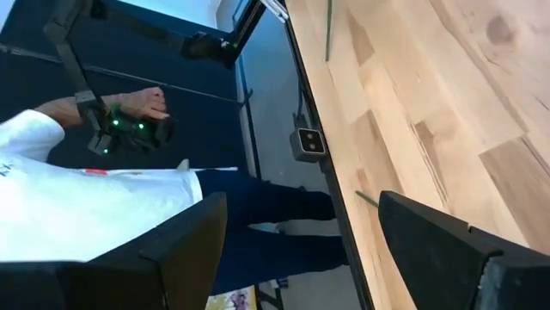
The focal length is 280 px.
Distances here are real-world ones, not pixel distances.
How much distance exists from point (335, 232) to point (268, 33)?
1765 mm

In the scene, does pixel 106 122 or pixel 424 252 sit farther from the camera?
pixel 106 122

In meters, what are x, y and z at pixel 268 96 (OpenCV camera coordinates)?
(-0.093, -0.474, 2.237)

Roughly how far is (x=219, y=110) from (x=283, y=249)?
1.748 meters

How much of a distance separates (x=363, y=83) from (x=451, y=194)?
194 millimetres

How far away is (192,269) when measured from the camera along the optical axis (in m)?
0.074

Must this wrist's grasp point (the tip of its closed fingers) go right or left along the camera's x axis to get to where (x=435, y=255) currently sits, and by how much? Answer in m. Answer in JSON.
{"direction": "right", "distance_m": 0.031}

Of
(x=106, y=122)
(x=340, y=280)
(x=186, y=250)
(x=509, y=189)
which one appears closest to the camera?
(x=186, y=250)

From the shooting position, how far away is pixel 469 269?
62 mm

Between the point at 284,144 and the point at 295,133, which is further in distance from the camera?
the point at 284,144

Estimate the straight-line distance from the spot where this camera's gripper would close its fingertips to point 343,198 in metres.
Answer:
0.316

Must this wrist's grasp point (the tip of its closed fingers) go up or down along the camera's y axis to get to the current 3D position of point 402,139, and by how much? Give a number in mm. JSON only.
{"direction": "up", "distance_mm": 38}

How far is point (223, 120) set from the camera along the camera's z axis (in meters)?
2.465

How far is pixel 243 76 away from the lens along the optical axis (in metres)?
2.692

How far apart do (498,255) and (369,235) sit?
32.5 centimetres

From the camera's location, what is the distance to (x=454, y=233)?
0.229ft

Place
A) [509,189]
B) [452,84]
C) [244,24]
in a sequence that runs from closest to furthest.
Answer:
[509,189] → [452,84] → [244,24]

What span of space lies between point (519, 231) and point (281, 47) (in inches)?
83.75

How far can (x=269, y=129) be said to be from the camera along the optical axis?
2.156 meters

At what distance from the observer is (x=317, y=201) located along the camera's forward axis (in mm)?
1227

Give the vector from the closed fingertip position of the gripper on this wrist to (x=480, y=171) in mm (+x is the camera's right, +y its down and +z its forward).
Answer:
(184, -2, 159)

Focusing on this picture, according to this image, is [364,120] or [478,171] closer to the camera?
[478,171]

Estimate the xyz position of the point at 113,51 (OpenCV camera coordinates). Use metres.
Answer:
(-1.285, -0.802, 2.134)

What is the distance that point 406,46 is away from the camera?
0.349 metres

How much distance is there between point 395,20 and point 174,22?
2.833 metres

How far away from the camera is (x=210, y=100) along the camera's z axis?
249.8 centimetres

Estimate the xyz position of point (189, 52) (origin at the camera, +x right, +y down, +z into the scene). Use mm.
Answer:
(-233, -265, 713)
